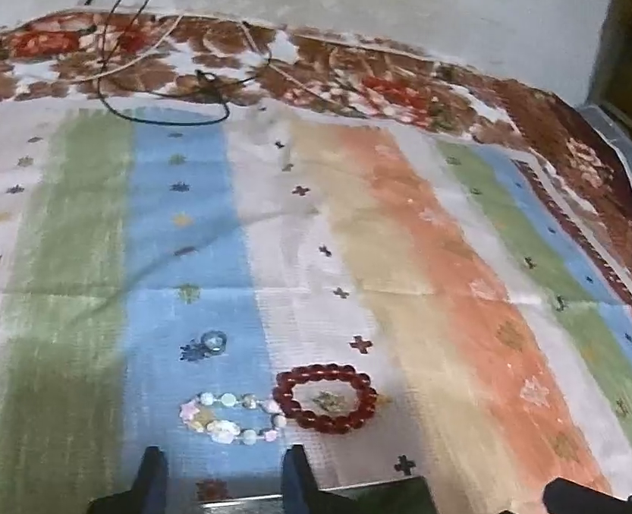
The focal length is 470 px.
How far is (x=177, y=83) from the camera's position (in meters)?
0.742

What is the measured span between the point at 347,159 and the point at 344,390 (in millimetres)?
401

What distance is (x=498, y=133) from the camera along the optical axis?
0.954 m

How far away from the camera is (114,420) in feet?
0.922

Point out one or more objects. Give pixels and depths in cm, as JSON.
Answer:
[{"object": "striped cloth", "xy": [444, 272], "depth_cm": 52.1}]

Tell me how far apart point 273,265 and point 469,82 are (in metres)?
0.857

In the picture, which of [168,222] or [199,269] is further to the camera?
[168,222]

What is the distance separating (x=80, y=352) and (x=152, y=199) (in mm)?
218

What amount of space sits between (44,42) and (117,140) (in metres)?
0.410

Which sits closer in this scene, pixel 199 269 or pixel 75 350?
pixel 75 350

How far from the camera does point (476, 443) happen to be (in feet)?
1.156

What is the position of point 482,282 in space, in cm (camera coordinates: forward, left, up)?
(53.5, -20.0, -2.3)

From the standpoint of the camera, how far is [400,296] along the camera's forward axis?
0.463m

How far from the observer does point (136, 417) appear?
0.289 meters

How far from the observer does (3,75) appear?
645mm

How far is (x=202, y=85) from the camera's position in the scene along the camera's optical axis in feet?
2.464

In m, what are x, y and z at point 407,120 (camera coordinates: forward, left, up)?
(0.866, -0.180, 0.265)

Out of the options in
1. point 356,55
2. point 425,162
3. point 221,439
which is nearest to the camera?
point 221,439
